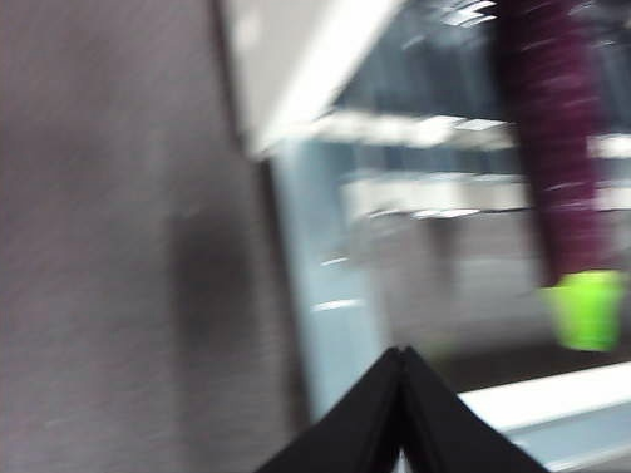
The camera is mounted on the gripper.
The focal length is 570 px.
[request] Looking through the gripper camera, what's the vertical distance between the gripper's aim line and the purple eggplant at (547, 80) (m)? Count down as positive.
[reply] -0.054
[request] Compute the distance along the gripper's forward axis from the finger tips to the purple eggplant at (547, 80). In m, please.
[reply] 0.152
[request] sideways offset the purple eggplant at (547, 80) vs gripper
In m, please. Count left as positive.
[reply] -0.063
